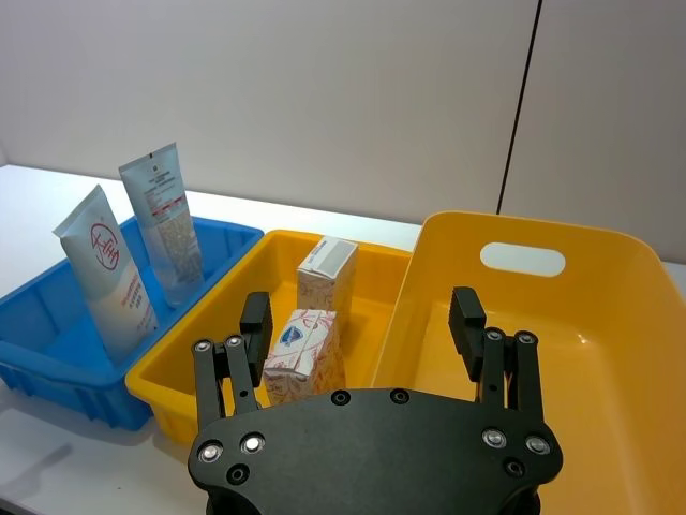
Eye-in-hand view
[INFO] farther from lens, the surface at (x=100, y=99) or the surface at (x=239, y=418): the surface at (x=100, y=99)
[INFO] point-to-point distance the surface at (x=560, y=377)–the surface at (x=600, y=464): 0.085 meters
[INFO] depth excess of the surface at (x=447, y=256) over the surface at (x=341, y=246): 0.065 meters
